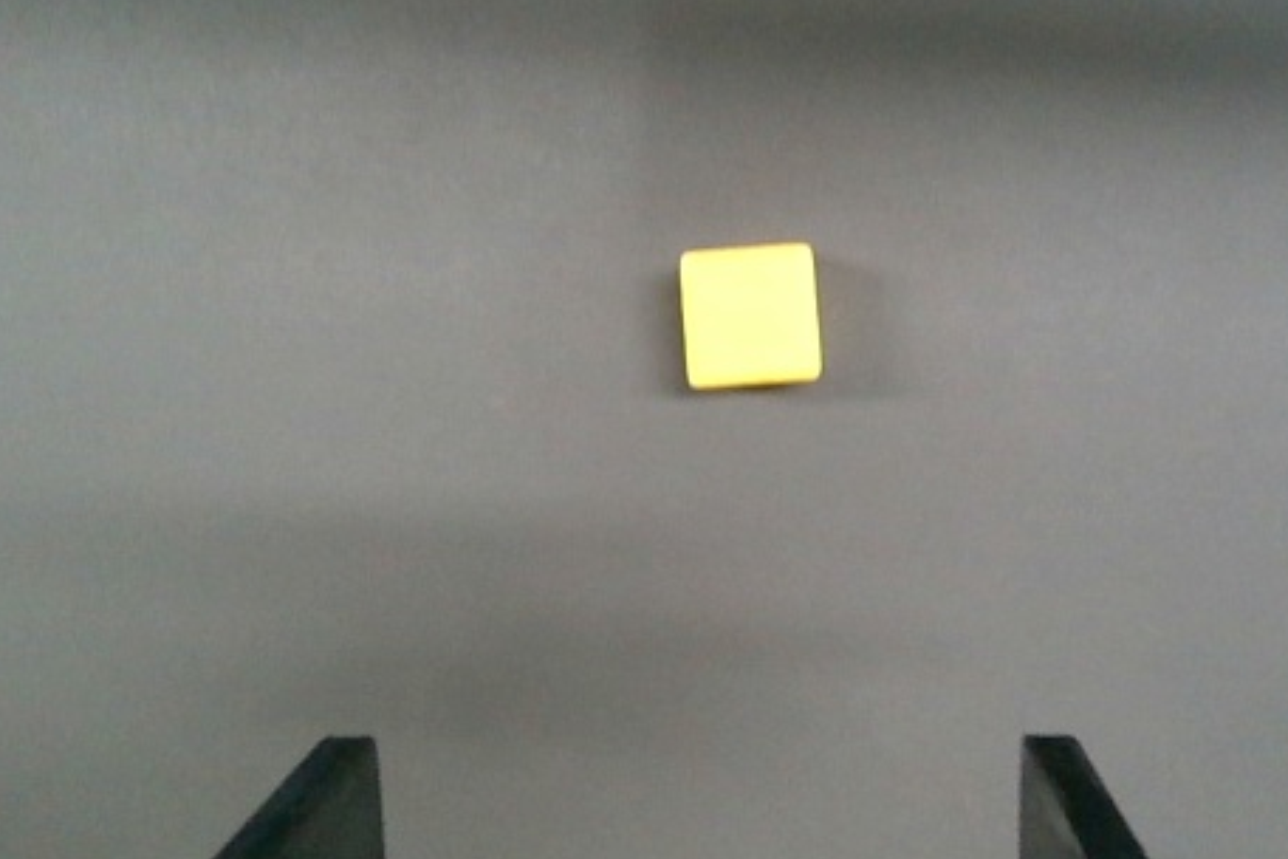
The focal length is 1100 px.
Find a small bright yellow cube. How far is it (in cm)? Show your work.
Pixel: (747, 298)
Opposite edges: (745, 246), (755, 384)
Size in pixels = √((755 − 745)² + (384 − 246)²) = 138 px
True size ≈ 5.1 cm
Distance from the camera = focal length × true size ÷ size in pixels = 1100 × 5.1 ÷ 138 = 40.7 cm
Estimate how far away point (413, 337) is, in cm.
46.1
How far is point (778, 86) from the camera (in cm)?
44.6
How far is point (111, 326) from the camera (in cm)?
46.7
